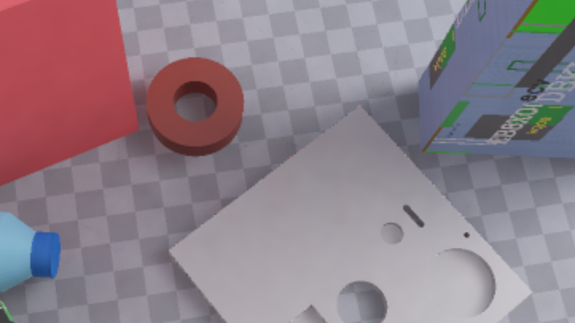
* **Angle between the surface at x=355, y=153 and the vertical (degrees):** 90 deg
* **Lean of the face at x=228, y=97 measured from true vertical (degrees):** 90 deg
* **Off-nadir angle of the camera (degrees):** 22 deg
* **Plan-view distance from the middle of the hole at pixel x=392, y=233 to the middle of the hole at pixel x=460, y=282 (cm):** 6 centimetres
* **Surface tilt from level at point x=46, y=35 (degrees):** 90 deg
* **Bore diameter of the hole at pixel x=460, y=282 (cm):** 5 centimetres
